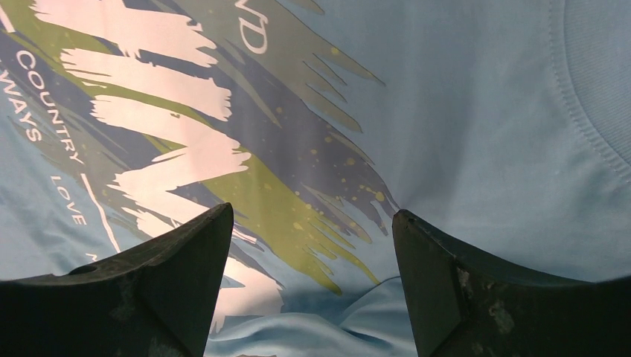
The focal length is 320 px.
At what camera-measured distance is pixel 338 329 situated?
0.18 meters

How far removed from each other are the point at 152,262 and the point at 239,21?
113 millimetres

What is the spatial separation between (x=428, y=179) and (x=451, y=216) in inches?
0.88

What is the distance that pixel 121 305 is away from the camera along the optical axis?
2.60 inches

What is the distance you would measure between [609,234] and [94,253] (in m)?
0.34

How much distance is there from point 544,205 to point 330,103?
104mm

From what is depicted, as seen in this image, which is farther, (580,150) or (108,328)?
(580,150)

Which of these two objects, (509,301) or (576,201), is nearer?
(509,301)

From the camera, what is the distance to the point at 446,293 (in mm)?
89

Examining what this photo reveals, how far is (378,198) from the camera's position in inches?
6.38

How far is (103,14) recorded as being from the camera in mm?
166

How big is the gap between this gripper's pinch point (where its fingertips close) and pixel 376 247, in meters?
0.05

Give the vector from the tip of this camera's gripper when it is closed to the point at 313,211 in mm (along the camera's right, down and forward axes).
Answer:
(1, 1, 28)

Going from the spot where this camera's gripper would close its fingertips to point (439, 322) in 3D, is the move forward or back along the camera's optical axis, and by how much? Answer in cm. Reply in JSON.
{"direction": "back", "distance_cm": 5.5}

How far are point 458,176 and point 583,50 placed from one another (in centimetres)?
6.2

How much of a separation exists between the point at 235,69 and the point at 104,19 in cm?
7.9

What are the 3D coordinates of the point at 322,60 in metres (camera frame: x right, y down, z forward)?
(0.002, -0.052, 0.142)

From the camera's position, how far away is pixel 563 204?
0.14m

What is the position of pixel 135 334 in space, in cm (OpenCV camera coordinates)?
(-4.1, 3.5, 7.2)

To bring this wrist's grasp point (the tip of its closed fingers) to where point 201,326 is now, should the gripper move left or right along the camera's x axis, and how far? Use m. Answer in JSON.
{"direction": "left", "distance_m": 0.038}

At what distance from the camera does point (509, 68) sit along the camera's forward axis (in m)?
0.12

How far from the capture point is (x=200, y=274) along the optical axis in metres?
0.11

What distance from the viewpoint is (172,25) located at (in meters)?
0.16

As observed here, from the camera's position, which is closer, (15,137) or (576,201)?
(576,201)

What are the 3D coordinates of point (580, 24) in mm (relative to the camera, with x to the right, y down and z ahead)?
(91, -54, 111)

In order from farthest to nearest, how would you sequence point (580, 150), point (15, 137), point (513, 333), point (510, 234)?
point (15, 137)
point (510, 234)
point (580, 150)
point (513, 333)

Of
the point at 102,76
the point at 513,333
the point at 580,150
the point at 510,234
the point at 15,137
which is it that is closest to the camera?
the point at 513,333
